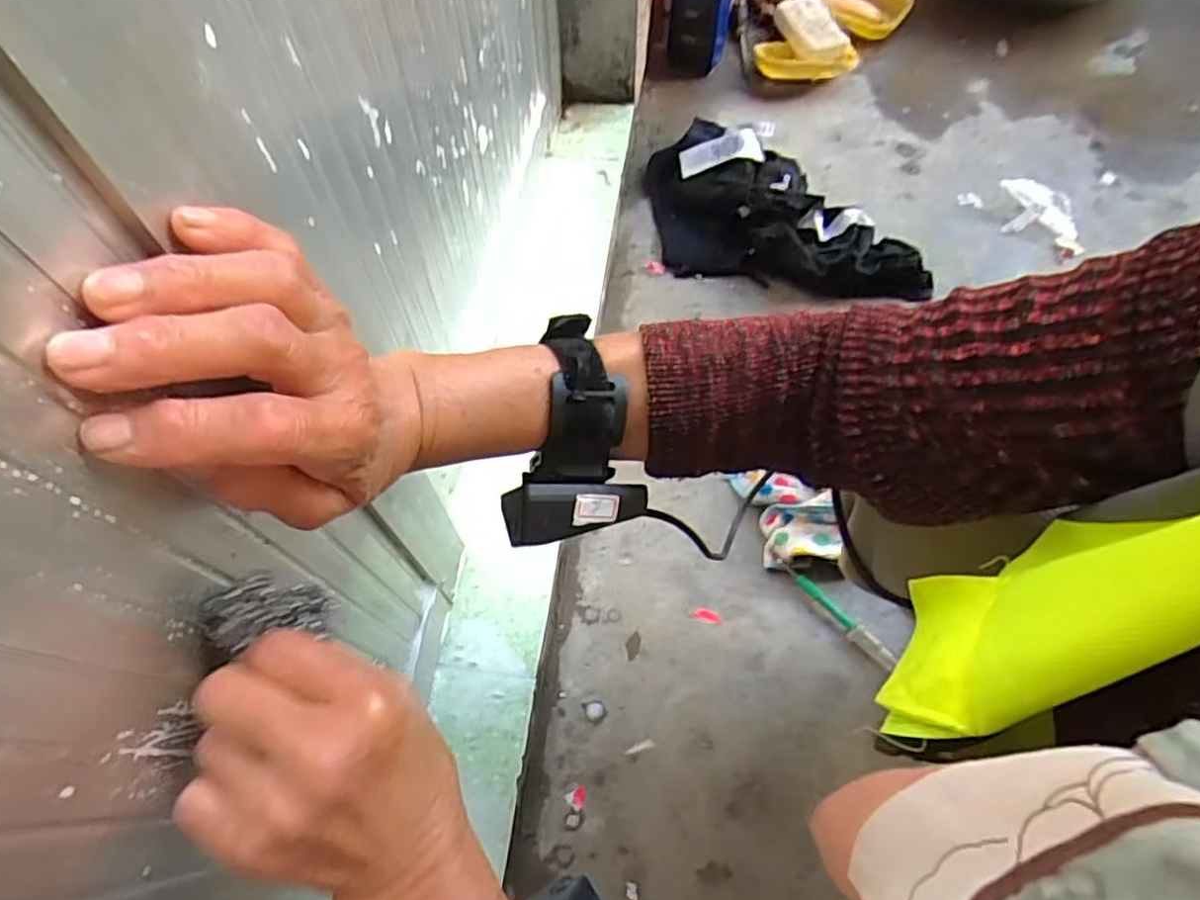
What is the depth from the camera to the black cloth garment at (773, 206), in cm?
76.5
